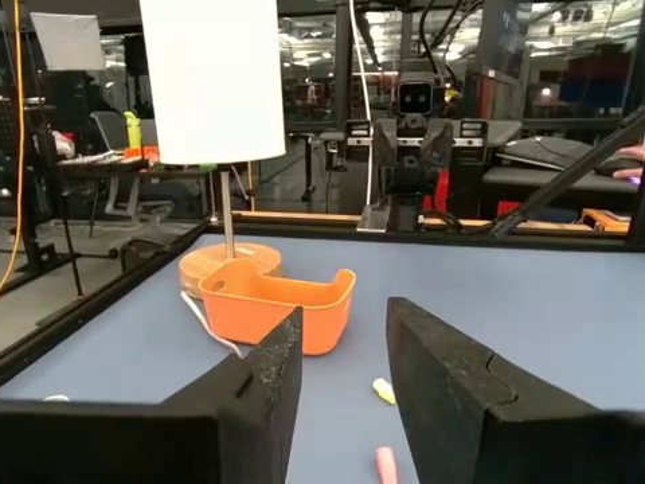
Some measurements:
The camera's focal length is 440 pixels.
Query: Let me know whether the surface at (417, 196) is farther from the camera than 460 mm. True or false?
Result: true
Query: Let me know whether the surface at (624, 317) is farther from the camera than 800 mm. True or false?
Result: false
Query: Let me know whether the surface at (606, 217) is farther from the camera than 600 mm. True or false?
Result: true
